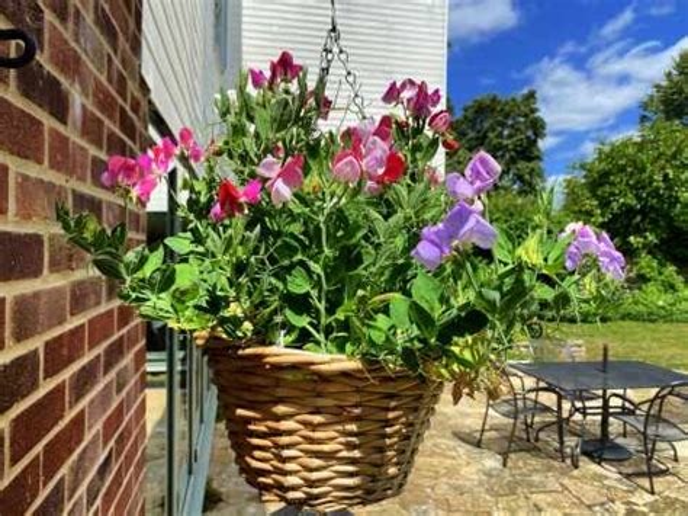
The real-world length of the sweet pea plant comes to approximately 0.78 metres.
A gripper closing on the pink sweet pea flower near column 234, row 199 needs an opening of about 0.05 metres.
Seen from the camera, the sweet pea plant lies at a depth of 1.41 metres.
